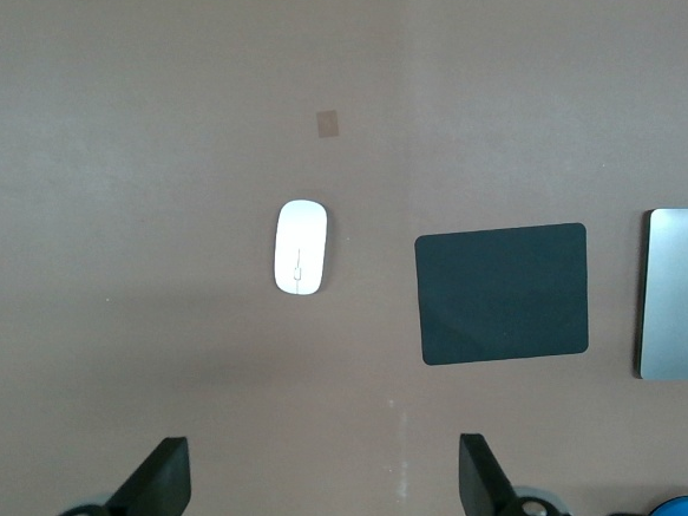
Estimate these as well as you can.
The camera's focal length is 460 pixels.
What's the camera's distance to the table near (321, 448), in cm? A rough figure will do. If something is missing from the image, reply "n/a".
Depth: 58 cm.

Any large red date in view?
No.

